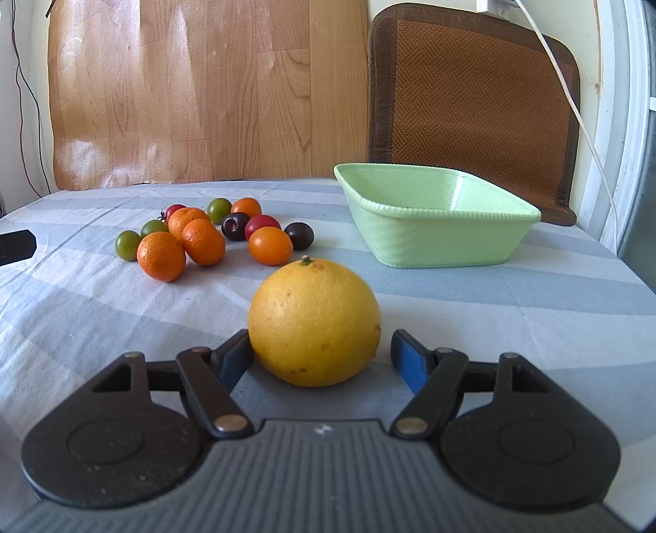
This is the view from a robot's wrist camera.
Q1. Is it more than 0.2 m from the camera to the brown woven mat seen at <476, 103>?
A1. yes

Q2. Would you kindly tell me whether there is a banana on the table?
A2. No, there is no banana on the table.

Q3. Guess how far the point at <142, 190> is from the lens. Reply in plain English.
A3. About 0.477 m from the camera.

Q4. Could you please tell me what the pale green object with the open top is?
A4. It is a pale green plastic basket or container.

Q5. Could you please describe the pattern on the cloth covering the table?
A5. It has wide white and grey-blue stripes.

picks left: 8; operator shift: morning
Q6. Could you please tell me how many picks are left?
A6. 8 picks

